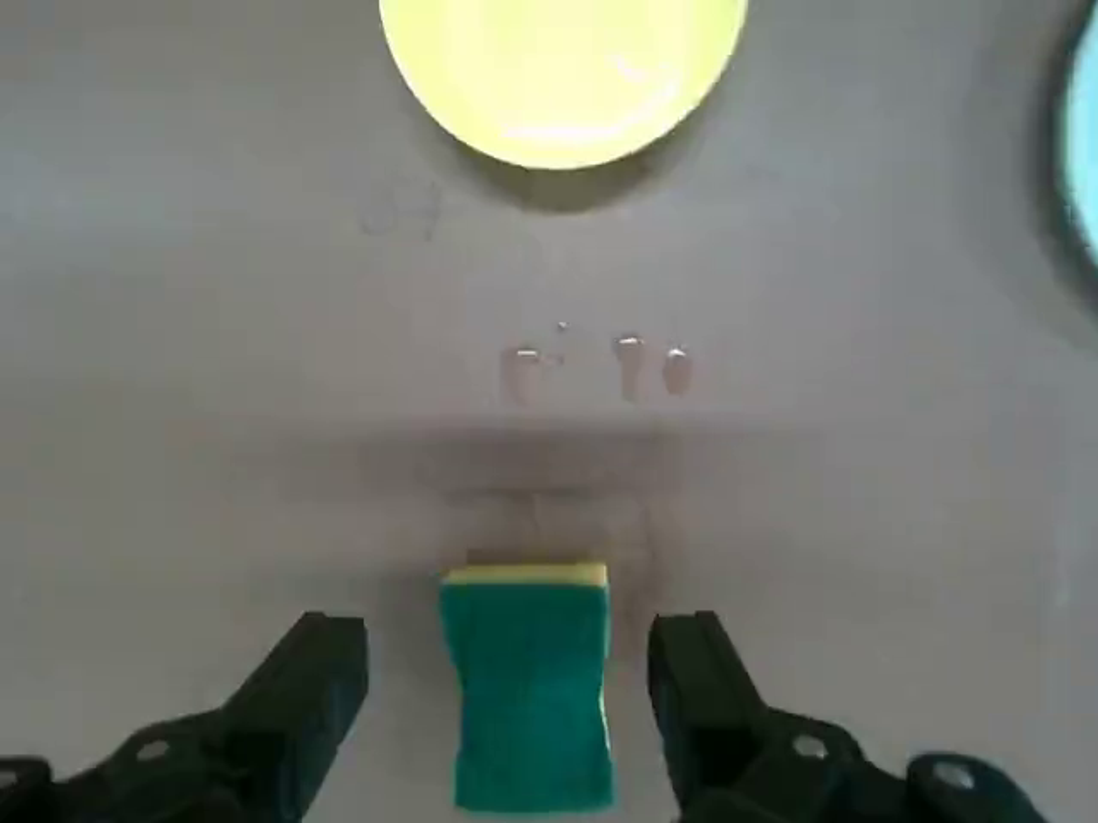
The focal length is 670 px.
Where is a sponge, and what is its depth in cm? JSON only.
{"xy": [527, 691], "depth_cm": 27.1}
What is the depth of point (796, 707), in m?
0.295
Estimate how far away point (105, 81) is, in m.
0.269
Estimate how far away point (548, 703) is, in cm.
27.2
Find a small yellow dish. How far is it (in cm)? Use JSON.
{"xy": [561, 69], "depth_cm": 25.2}
